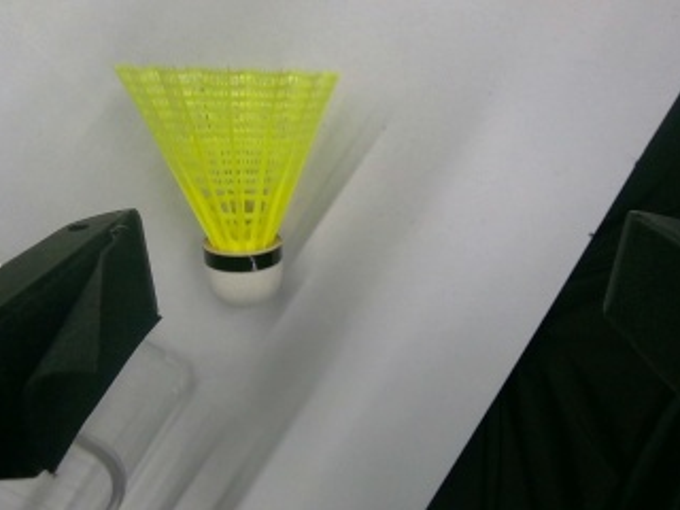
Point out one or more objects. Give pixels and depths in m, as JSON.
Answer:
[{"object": "shuttlecock", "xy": [230, 181], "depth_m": 0.143}]

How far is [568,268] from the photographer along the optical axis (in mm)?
190

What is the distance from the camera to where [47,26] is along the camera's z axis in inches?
6.34

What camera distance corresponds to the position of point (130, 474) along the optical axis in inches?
6.87

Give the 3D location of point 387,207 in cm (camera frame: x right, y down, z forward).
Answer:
(1.9, -1.9, 17.9)

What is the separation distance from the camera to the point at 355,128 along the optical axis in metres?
0.176

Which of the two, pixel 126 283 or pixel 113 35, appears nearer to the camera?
pixel 126 283

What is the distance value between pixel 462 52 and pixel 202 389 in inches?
6.48

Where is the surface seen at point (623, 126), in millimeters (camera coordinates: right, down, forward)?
(120, -54, 188)

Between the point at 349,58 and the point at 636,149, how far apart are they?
0.418ft

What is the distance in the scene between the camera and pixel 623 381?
0.248 metres

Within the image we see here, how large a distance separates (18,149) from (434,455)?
194 millimetres

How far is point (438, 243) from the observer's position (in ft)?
0.599

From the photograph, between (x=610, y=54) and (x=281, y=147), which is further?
(x=610, y=54)

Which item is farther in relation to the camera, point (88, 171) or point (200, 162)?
point (88, 171)

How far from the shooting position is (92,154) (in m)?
0.165

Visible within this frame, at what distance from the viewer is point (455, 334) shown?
0.186 metres

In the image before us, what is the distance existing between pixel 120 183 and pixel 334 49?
9.3 cm
